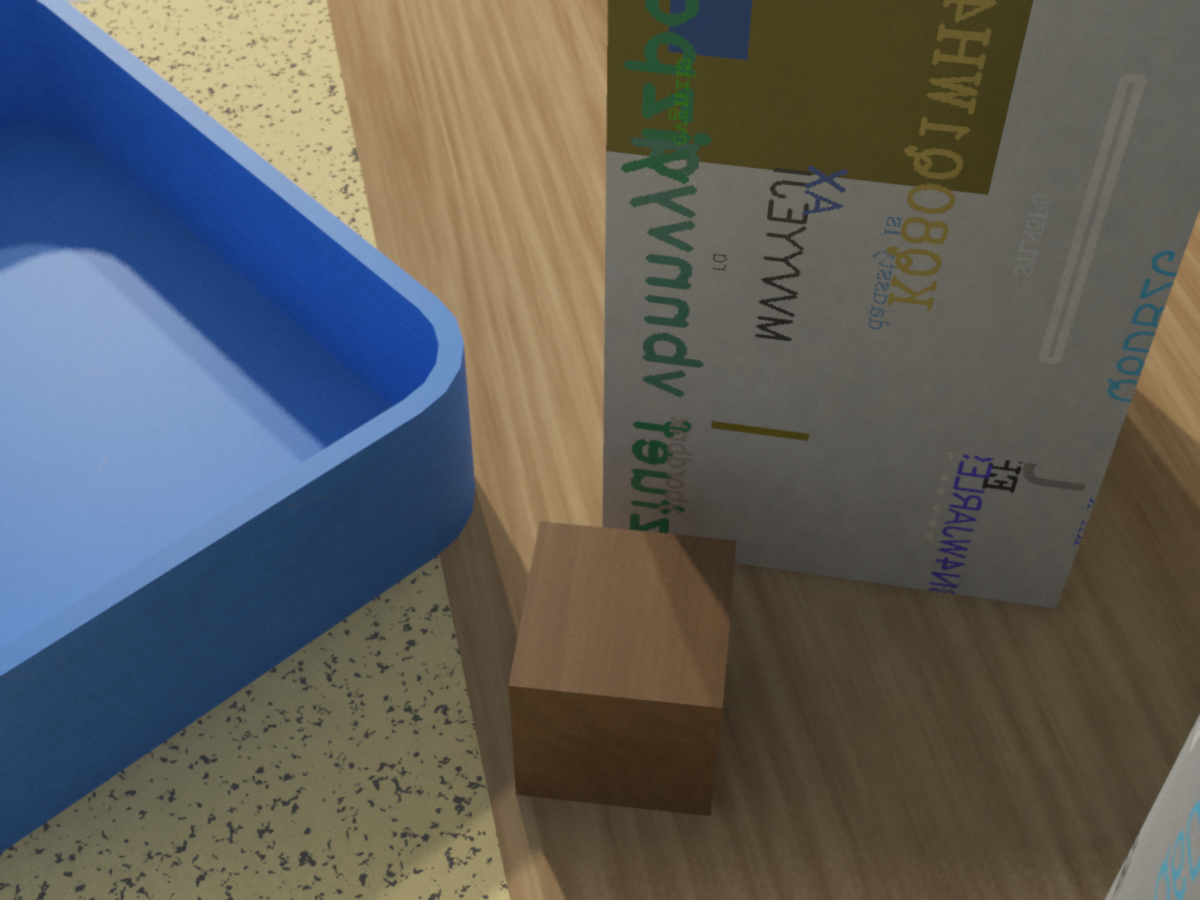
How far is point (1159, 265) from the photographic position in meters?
0.21

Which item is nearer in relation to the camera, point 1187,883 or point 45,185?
point 1187,883

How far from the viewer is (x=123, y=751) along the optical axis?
0.24 m

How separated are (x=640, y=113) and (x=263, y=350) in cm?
11.6

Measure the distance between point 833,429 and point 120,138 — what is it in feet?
0.54

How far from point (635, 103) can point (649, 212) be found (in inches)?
0.68

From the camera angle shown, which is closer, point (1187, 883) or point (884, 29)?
point (1187, 883)

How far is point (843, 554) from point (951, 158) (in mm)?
80

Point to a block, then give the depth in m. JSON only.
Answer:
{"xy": [622, 668], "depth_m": 0.219}

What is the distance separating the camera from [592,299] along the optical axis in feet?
1.01

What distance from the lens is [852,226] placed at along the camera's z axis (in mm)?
210

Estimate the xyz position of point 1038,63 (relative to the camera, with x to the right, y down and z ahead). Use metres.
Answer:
(0.051, -0.045, 0.188)

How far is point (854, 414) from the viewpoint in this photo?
236 mm

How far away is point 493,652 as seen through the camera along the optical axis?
0.26 meters

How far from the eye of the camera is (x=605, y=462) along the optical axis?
25.3 centimetres

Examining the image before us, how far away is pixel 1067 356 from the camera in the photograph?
0.723 ft

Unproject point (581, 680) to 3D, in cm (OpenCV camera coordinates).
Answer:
(-0.2, 3.1, 21.7)

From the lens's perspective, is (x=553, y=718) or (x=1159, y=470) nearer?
(x=553, y=718)
